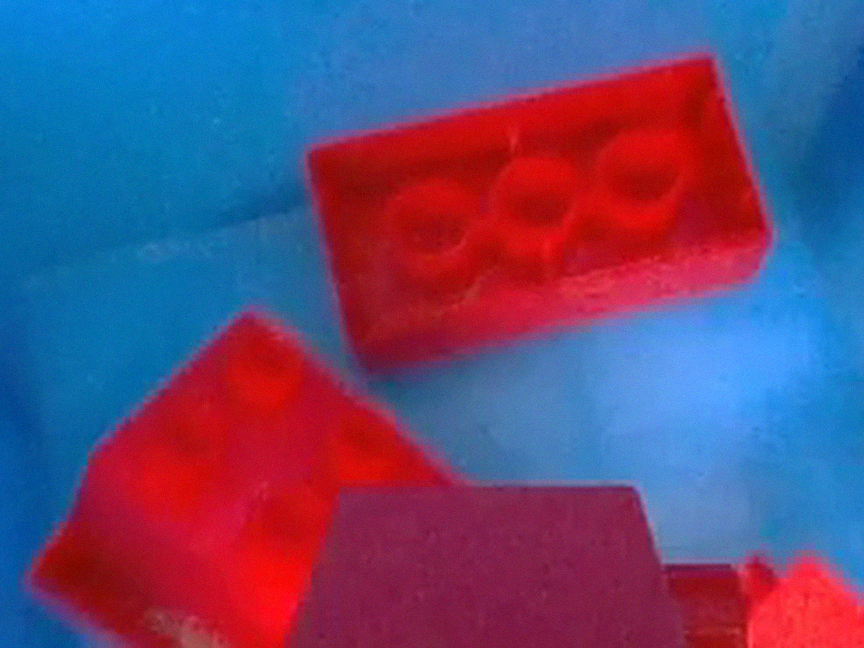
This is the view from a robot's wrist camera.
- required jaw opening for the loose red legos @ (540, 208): 35 millimeters
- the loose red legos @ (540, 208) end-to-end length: 63 millimeters
